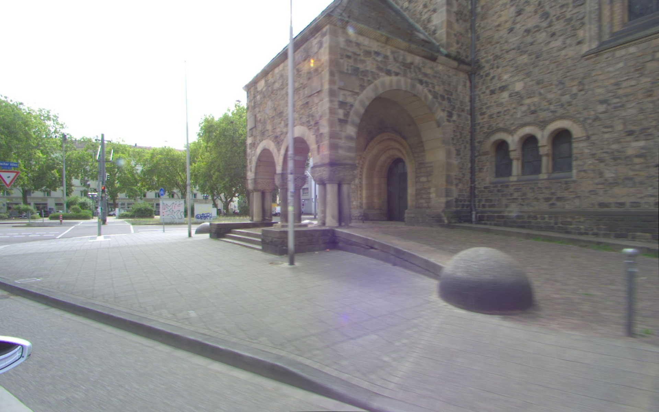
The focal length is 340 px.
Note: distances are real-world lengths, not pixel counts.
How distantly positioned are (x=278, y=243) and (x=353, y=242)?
203 centimetres

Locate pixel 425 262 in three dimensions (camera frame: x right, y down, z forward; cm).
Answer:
(181, 91, 639)

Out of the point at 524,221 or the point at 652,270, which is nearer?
the point at 652,270

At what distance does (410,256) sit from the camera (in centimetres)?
689

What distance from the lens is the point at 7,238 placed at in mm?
18051

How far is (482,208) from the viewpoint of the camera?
1362cm

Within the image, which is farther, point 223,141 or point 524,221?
point 223,141

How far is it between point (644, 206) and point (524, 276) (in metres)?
8.09

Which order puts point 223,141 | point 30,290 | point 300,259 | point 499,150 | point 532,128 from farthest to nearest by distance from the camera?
point 223,141, point 499,150, point 532,128, point 300,259, point 30,290

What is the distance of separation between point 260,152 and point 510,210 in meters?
10.2

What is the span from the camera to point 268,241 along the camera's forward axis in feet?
31.5

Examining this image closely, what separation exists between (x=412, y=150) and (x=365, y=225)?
3887 mm

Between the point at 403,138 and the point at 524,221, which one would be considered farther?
the point at 403,138

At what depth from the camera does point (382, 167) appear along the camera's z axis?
55.6 ft

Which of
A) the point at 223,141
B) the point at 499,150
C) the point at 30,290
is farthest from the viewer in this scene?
the point at 223,141

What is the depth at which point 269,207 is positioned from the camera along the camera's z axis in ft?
50.7

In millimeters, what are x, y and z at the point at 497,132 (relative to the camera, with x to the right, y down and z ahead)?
(6487, -2979, 13048)

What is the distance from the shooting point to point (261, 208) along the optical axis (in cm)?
1521

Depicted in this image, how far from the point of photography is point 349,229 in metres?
9.99

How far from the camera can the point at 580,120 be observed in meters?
10.7

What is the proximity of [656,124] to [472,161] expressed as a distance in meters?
5.58

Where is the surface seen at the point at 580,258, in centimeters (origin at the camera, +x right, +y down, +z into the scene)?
(566, 100, 760)

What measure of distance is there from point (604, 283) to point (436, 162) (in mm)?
8362
